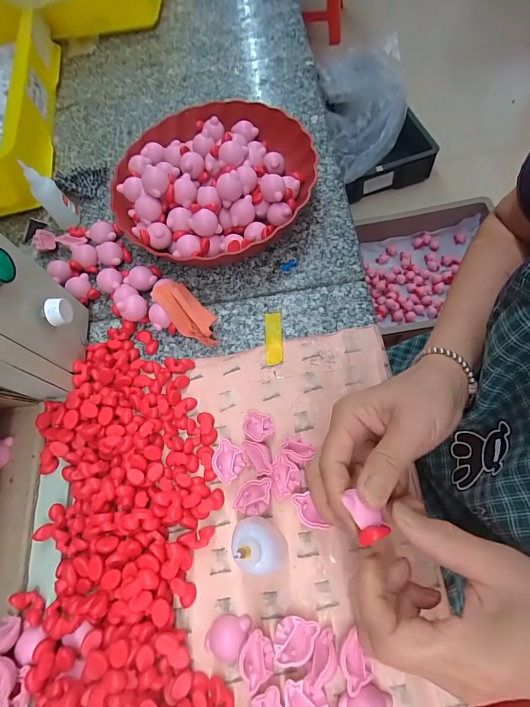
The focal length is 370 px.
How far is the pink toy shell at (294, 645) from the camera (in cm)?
27.8
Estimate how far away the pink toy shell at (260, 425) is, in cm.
34.2
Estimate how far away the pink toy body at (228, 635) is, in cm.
28.7
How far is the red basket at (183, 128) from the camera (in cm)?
44.6
